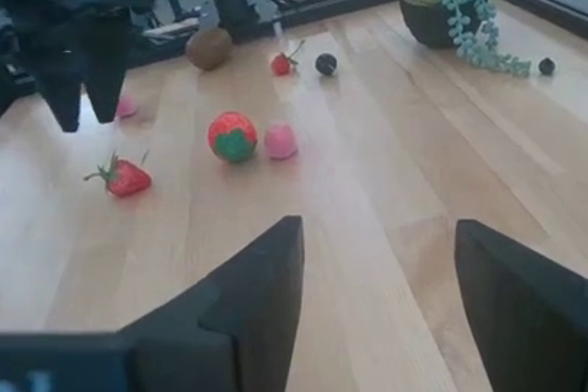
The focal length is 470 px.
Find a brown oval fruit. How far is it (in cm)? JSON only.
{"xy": [209, 45], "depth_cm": 60.8}
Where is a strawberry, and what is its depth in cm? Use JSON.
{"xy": [125, 179], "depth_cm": 40.1}
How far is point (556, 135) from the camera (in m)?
0.364
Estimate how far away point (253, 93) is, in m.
0.531
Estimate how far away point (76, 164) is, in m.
0.473
